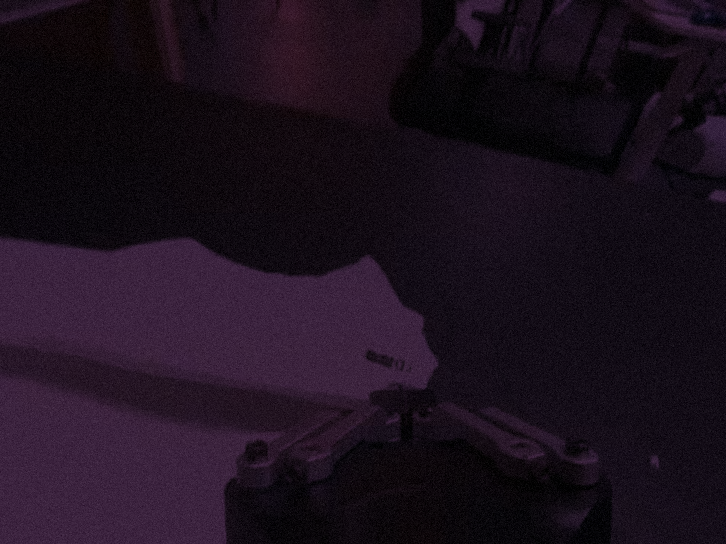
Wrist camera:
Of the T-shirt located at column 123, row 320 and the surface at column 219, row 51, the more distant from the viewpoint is the surface at column 219, row 51.
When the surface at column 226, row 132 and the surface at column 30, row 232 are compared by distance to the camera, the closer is the surface at column 30, row 232.
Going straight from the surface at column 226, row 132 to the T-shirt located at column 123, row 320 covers 27.9 centimeters.
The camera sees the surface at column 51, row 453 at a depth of 22.5 centimeters.
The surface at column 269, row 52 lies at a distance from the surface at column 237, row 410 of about 329.4 centimeters.
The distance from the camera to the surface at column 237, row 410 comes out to 25.3 centimeters.
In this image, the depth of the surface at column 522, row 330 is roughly 32.4 centimeters.
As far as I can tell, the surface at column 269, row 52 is 314.3 centimeters from the camera.
